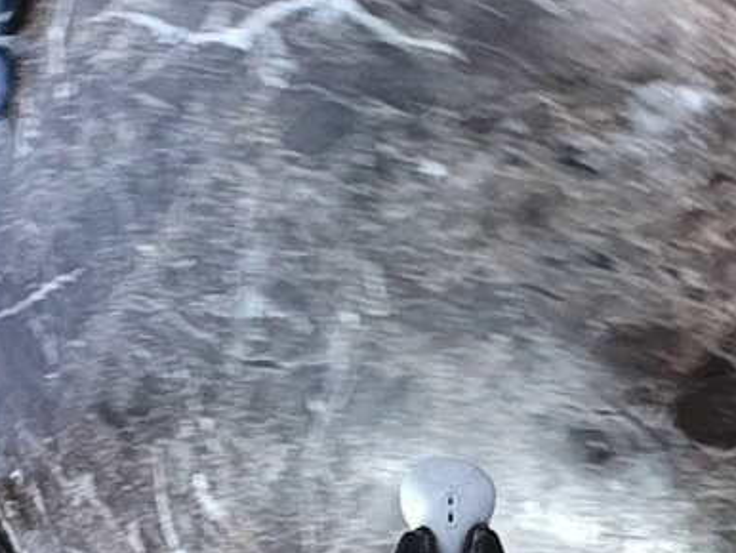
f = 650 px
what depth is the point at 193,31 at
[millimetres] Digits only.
217

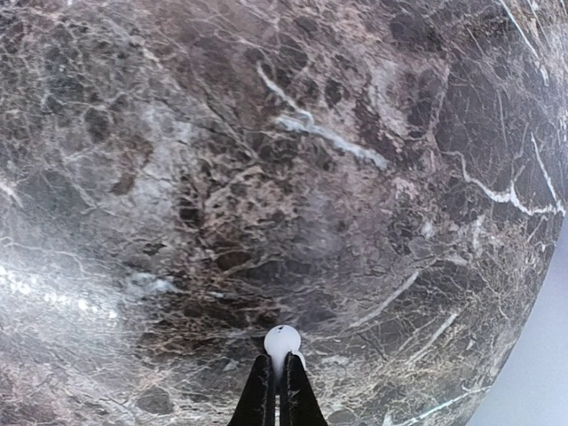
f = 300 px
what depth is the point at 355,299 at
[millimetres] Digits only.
121

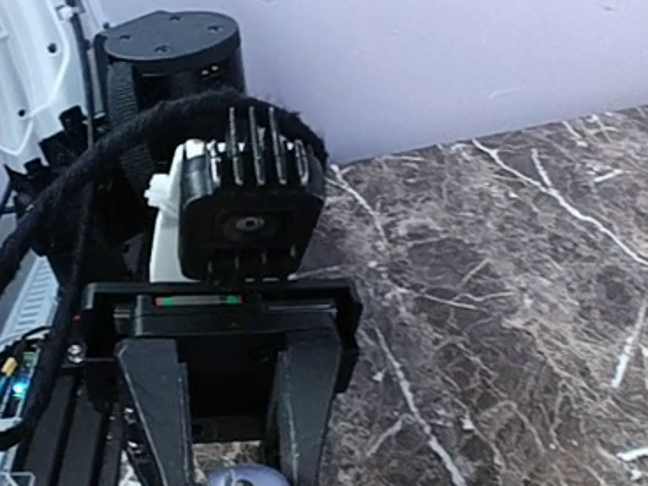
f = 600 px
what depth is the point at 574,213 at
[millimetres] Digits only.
516

